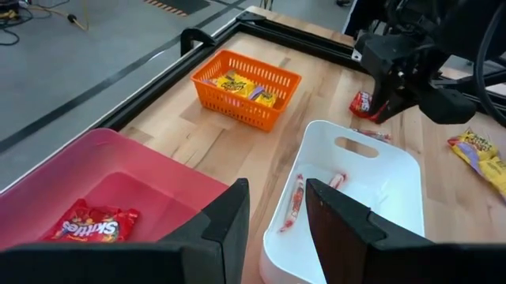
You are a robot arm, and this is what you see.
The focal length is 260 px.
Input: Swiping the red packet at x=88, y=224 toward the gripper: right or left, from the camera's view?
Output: right
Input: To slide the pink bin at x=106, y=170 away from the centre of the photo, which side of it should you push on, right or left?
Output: right
